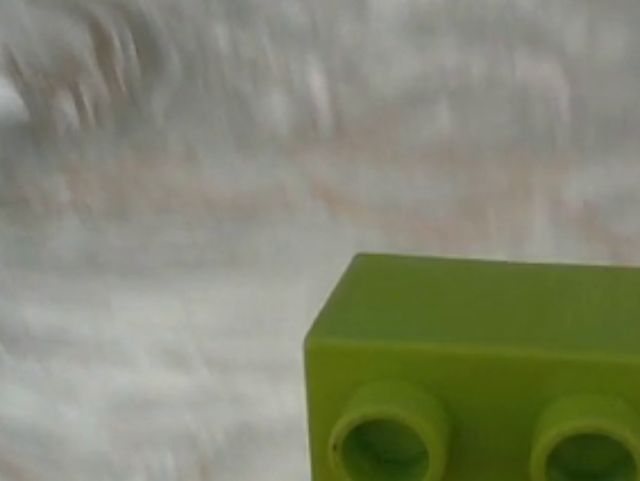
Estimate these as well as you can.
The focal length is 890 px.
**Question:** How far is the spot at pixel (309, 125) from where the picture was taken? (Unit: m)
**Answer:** Approximately 0.243 meters.

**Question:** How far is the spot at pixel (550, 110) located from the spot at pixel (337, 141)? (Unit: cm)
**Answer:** Somewhere around 5.8 centimeters.

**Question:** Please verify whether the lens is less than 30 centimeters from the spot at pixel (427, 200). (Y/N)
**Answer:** Y

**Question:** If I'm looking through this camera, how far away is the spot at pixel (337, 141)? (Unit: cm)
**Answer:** 24.0 centimeters or so.

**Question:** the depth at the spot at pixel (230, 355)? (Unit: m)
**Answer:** It's about 0.257 meters away.

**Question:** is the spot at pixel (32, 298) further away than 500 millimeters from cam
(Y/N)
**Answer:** N

